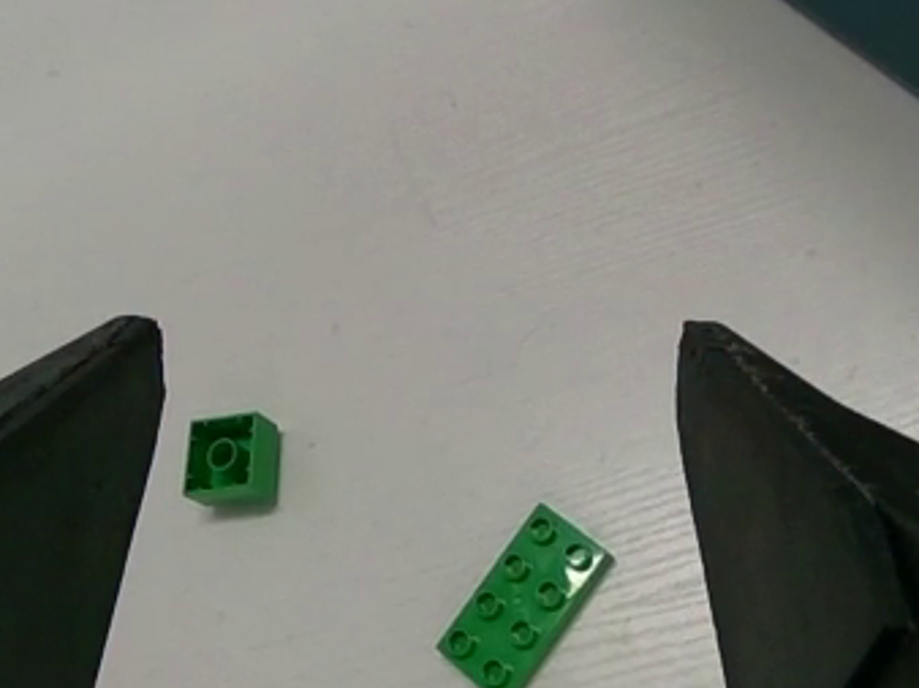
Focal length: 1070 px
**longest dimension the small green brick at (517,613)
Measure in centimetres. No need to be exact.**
The length of the small green brick at (517,613) is about 6 centimeters.

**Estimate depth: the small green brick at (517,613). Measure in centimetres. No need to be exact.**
From where the picture was taken, the small green brick at (517,613) is about 37 centimeters away.

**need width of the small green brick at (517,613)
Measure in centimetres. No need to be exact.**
A grasp on the small green brick at (517,613) requires a jaw opening of about 3 centimeters.

